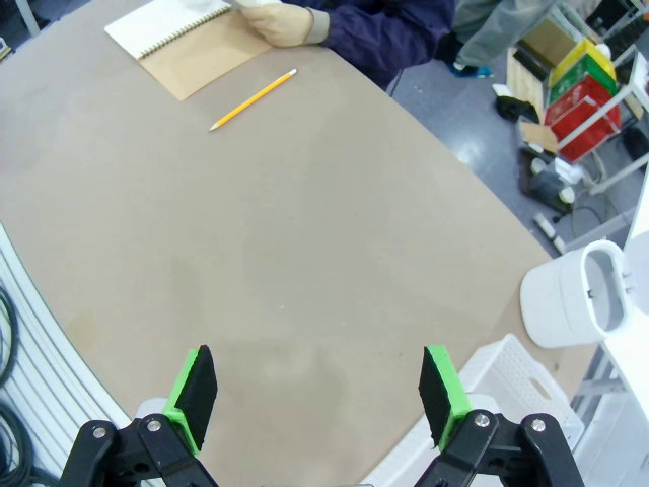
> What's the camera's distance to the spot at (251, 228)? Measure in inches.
around 18.2 in
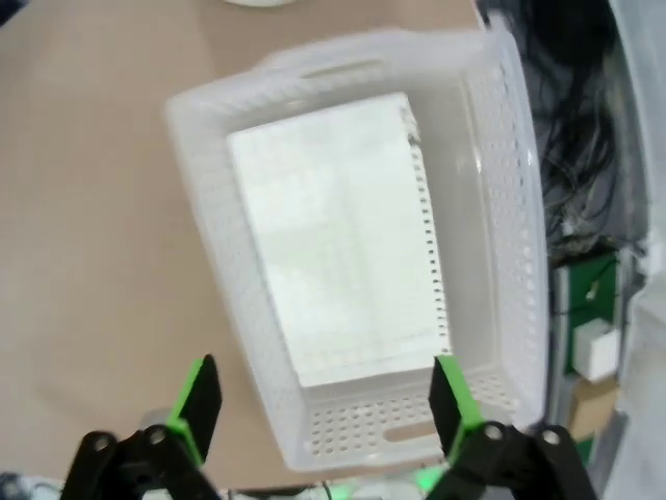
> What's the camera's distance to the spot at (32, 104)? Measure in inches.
around 10.2 in
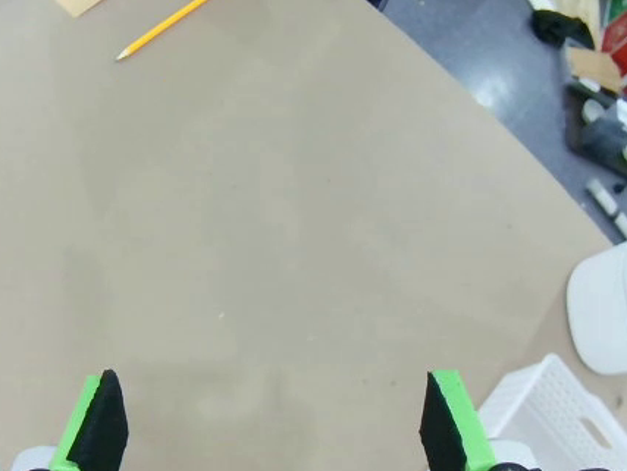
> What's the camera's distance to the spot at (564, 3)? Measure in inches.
around 75.2 in
